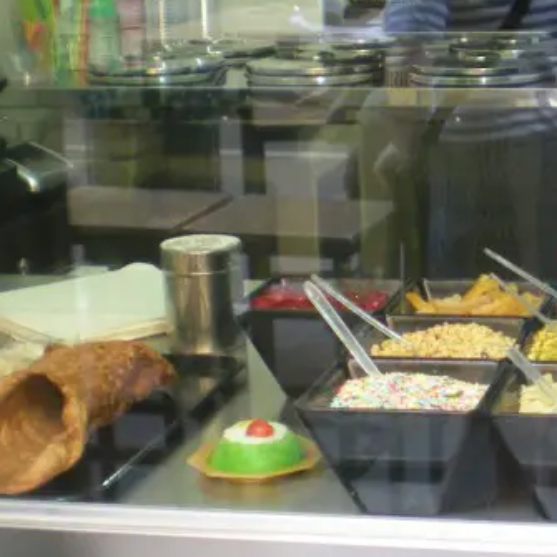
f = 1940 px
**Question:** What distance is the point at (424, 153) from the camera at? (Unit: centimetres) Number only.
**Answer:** 184

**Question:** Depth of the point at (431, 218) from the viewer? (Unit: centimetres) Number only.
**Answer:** 183

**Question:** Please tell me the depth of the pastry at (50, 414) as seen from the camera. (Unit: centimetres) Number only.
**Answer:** 153

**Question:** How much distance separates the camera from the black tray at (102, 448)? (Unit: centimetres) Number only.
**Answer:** 150

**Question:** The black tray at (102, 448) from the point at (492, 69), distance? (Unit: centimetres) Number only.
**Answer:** 51

